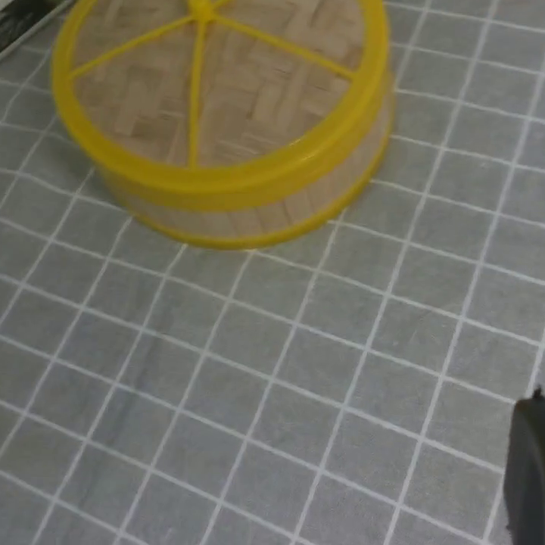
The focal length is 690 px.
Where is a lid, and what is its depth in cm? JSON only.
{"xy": [213, 82], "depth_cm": 44.4}
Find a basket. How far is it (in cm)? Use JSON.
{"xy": [258, 212], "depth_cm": 43.7}
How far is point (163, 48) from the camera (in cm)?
46.6
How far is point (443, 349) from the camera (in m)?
0.430
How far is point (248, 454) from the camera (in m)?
0.424
